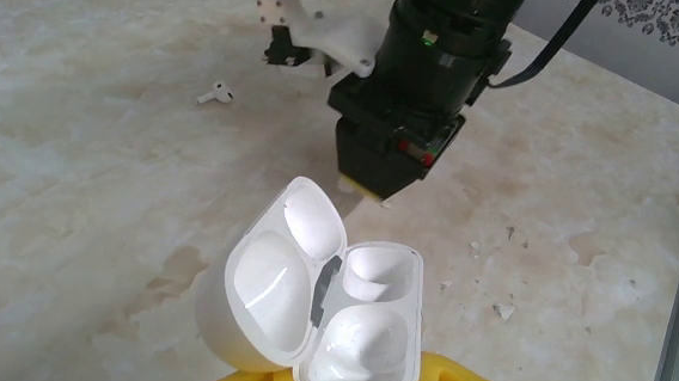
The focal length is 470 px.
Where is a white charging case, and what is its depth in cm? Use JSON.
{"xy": [310, 303], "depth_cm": 8.9}
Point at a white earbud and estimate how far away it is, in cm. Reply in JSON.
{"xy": [220, 93], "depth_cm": 41.1}
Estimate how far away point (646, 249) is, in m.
0.392
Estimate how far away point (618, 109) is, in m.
0.553
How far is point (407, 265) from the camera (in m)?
0.112
